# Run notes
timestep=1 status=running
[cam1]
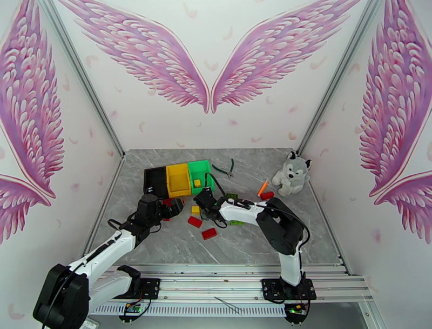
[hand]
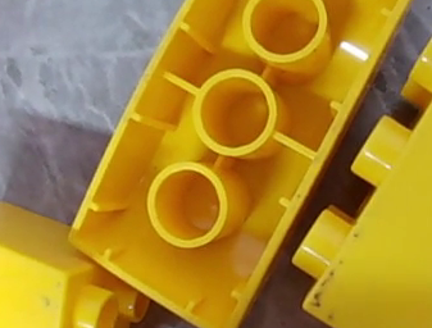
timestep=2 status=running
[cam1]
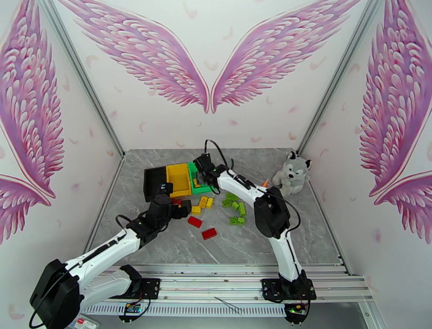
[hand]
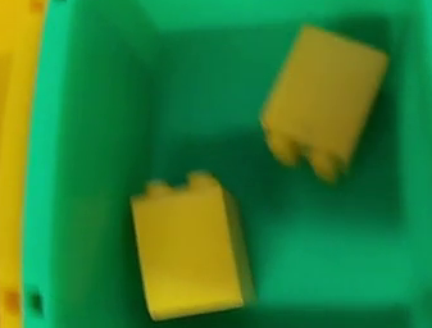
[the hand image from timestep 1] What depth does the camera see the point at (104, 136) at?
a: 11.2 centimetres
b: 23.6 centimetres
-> a: 11.2 centimetres
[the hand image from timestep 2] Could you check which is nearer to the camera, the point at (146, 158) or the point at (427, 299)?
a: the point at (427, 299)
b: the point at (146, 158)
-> a: the point at (427, 299)
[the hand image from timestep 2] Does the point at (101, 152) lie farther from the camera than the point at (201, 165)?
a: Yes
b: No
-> b: No
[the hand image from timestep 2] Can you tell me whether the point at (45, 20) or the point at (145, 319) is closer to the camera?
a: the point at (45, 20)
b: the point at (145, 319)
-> a: the point at (45, 20)
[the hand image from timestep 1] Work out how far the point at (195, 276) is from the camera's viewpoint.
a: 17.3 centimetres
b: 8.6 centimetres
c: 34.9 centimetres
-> b: 8.6 centimetres
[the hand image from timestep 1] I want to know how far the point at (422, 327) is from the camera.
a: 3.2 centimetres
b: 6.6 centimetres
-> b: 6.6 centimetres
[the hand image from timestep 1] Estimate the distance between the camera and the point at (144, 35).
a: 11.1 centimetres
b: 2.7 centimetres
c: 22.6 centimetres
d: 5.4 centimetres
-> a: 11.1 centimetres
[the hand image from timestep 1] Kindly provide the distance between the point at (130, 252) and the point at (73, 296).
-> 1.3 centimetres.
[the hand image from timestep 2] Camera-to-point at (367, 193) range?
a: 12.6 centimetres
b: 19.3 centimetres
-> b: 19.3 centimetres
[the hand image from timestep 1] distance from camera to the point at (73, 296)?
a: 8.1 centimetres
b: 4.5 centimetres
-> a: 8.1 centimetres
